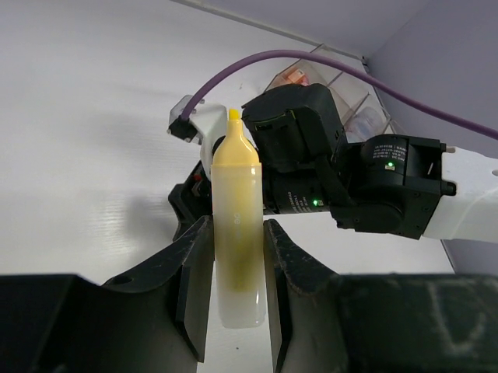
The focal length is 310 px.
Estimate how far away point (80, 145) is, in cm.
38.7
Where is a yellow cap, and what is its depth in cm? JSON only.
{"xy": [236, 151], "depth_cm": 13.1}
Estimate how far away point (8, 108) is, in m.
0.364
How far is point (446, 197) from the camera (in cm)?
21.3
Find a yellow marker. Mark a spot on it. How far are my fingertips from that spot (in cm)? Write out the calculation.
Where the fingertips would meet: at (239, 224), depth ≈ 14.9 cm
Yellow marker: at (236, 169), depth ≈ 13.1 cm
Forward = object depth - fingertip depth = 13.1 - 14.9 = -1.8 cm
Right of the fingertips ≈ -0.1 cm
Down from the fingertips ≈ -2.6 cm
Total distance = √(forward² + right² + down²) = √((-1.8)² + (-0.1)² + (-2.6)²) = 3.2 cm
